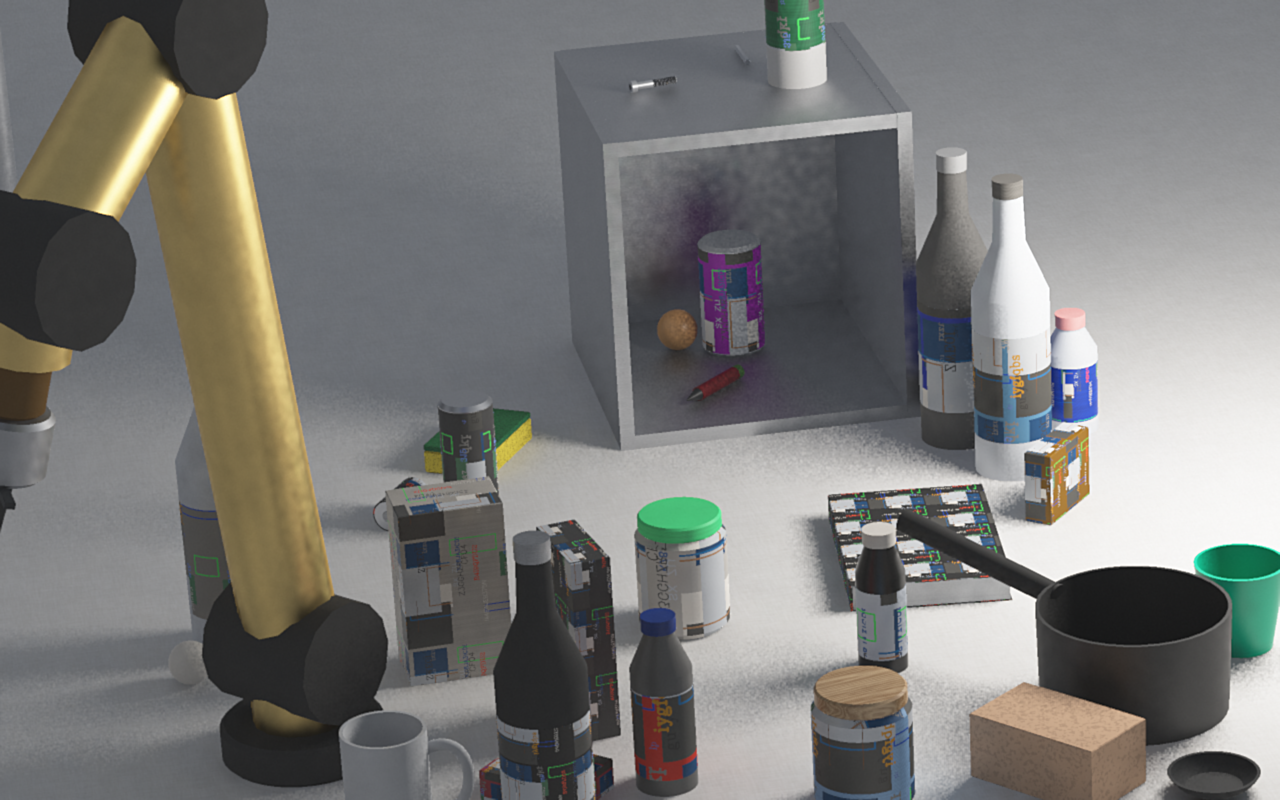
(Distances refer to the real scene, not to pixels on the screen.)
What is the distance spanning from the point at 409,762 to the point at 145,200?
1.768 meters

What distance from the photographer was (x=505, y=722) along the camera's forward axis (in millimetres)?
3558

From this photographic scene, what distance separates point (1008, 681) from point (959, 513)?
32.2 cm

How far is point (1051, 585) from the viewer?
388.4 cm

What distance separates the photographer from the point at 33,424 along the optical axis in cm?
344.5

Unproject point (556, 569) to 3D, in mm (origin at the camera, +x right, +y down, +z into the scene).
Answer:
(-72, 147, 3837)

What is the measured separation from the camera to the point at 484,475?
4.273m

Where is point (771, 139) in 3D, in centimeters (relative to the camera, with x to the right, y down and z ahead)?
(13.0, -25.7, 438.2)

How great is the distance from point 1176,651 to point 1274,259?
1.207 meters

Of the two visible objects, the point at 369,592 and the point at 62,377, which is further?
the point at 62,377

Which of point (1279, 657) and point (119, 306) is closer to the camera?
point (119, 306)

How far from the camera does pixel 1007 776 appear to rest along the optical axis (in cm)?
373.0

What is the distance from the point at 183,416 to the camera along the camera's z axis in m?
4.627

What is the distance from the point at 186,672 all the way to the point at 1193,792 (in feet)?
3.038

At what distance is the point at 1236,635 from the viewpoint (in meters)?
3.935

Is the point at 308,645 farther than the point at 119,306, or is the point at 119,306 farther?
the point at 308,645

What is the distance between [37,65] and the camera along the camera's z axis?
581.7 cm
